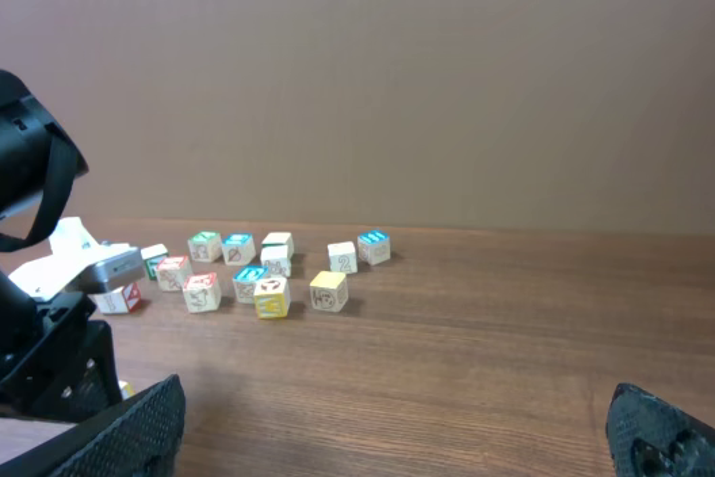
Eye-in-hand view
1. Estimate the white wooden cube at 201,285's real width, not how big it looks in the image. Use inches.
That'd be about 1.4 inches.
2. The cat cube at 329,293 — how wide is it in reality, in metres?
The cat cube at 329,293: about 0.037 metres.
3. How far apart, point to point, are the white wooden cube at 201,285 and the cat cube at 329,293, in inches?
Looks like 5.5 inches.
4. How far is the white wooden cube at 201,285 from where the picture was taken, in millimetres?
It's about 461 millimetres away.
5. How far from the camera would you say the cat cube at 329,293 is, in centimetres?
Maybe 44.8 centimetres.
